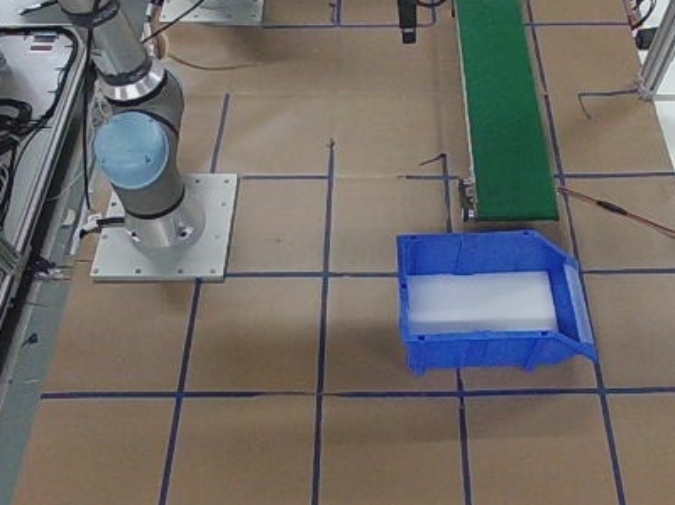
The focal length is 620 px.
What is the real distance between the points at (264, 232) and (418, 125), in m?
0.42
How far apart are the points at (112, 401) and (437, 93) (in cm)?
93.8
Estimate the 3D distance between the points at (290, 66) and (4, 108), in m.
1.48
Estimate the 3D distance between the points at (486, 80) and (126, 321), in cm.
88.7
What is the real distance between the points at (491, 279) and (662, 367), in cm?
33.1
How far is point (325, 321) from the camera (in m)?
1.13
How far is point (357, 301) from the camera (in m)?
1.15
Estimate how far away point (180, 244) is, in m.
1.19
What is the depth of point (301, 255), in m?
1.20
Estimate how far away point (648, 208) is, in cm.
124.9
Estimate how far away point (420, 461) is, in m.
1.00
